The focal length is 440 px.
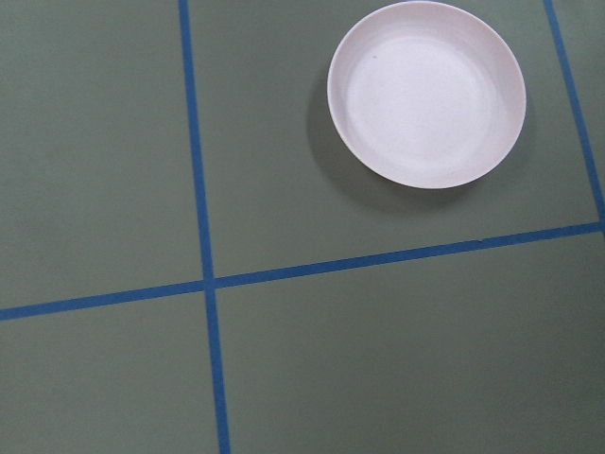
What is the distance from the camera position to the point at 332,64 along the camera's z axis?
435 millimetres

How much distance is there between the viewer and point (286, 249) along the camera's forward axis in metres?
0.429

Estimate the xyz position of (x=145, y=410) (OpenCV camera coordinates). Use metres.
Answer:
(-0.143, 0.165, 0.397)

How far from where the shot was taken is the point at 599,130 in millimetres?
467

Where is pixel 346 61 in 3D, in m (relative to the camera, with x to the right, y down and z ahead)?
(0.045, -0.171, 0.446)

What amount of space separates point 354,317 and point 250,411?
0.129 m

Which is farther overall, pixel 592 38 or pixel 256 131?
pixel 592 38

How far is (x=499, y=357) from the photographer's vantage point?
1.386 ft

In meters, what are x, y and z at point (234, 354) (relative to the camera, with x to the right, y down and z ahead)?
(-0.063, 0.117, 0.410)

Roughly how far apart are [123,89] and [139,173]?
3.58 inches

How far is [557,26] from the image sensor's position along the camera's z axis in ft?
1.593

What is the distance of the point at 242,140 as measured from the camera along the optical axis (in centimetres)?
44.4

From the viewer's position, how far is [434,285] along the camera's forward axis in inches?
16.95

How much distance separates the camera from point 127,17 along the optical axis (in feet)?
1.508

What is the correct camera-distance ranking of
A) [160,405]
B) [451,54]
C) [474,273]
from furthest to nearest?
[451,54] > [474,273] > [160,405]

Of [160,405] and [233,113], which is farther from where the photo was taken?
[233,113]

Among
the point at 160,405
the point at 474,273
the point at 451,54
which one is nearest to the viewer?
the point at 160,405

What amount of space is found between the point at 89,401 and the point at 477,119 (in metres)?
0.466

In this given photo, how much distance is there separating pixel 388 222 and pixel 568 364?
22.2cm

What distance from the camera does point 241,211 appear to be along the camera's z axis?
0.432 metres

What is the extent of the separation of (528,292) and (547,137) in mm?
166

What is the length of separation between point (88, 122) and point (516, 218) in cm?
44.3
